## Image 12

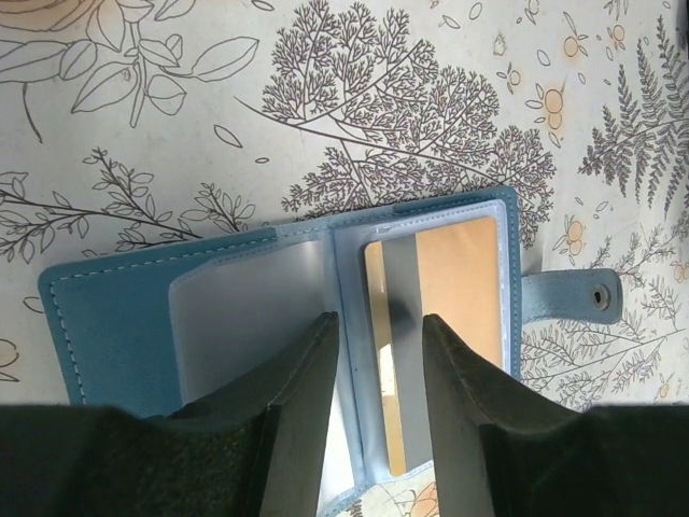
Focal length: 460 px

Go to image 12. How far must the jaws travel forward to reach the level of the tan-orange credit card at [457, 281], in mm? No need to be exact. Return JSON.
{"estimate_mm": 22}
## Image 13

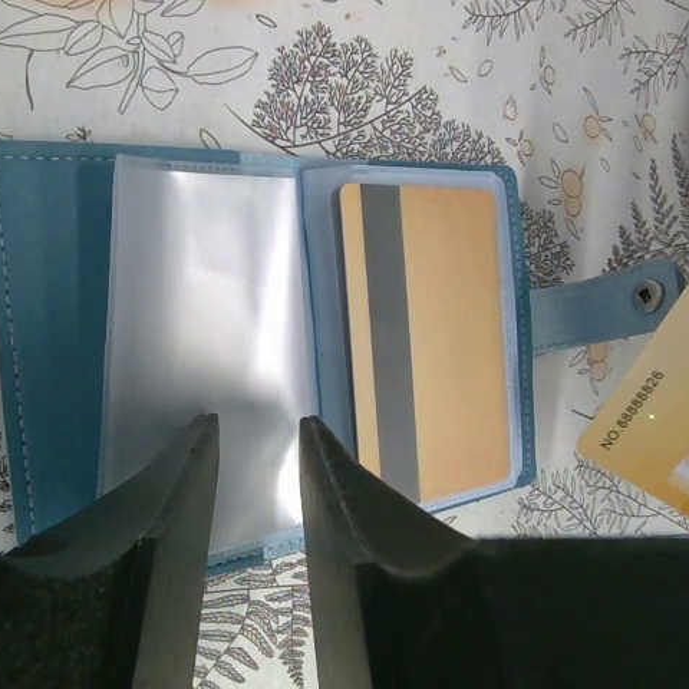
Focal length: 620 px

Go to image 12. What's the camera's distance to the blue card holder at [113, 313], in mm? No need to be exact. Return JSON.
{"estimate_mm": 116}
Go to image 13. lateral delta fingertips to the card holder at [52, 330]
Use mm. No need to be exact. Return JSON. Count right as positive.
{"right_mm": -45}
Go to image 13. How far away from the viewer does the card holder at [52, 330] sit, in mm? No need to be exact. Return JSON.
{"estimate_mm": 135}
